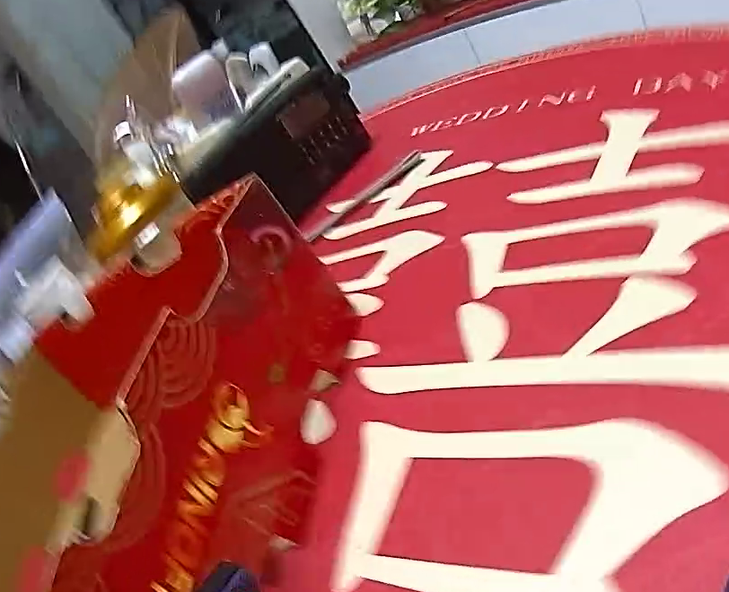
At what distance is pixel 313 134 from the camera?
42.9cm

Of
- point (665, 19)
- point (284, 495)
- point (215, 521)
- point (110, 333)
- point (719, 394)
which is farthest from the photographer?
point (665, 19)

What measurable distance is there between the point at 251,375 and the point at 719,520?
0.159 meters

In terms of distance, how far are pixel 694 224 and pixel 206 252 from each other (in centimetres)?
22.1

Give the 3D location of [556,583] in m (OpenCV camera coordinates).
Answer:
(0.049, 0.076, 0.125)

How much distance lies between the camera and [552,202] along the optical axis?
260 mm

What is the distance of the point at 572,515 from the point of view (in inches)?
5.41

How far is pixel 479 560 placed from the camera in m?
0.144

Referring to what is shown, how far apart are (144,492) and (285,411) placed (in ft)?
0.244

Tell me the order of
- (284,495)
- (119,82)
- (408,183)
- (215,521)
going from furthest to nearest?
(119,82) > (408,183) > (284,495) > (215,521)

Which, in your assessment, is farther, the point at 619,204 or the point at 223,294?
the point at 619,204

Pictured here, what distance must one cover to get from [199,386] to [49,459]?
250 millimetres

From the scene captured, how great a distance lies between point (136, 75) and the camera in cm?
145.5

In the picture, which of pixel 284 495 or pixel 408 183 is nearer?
pixel 284 495

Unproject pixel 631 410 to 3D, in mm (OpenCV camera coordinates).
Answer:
(81, 34, 152)

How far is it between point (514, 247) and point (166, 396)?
166 mm

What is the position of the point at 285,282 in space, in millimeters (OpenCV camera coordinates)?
(-33, -6, 230)

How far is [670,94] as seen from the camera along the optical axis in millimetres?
291

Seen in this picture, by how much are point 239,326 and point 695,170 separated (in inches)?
8.31

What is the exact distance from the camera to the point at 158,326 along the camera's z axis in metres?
0.165

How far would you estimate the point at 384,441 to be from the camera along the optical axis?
202 millimetres

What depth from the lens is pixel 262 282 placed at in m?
0.216
